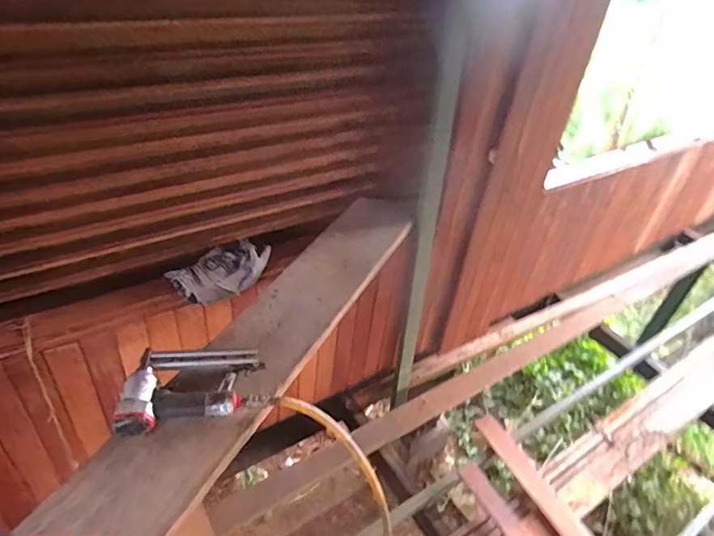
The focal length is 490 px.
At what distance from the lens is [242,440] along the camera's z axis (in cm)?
82.5

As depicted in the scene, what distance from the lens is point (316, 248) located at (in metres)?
1.261

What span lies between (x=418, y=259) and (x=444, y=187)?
261mm

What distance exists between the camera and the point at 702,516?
1.451 meters

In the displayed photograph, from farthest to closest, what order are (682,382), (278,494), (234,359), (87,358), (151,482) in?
(682,382)
(278,494)
(87,358)
(234,359)
(151,482)

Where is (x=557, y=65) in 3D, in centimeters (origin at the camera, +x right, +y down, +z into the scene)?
(52.9, -53.3, 128.5)

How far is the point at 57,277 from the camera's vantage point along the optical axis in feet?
3.516

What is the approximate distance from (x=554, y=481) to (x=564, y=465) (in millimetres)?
88

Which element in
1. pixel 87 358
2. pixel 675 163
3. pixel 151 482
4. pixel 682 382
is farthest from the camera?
pixel 675 163

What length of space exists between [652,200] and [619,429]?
118.8cm

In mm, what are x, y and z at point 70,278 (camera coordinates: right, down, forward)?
(-641, 23, 1089)

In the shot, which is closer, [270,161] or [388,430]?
[270,161]

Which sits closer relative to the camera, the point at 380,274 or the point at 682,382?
the point at 380,274

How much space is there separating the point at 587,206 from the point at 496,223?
0.638 meters

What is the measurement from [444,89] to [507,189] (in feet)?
1.384

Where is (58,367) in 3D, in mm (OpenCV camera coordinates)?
(-621, 208, 1013)

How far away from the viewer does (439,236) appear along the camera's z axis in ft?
5.031

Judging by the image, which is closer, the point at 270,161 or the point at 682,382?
the point at 270,161

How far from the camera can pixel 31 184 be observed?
96.0cm

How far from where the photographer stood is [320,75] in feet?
3.874

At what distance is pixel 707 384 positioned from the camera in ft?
6.203

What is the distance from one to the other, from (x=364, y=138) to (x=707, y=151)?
1.942 m

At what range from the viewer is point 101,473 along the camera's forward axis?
2.461 ft
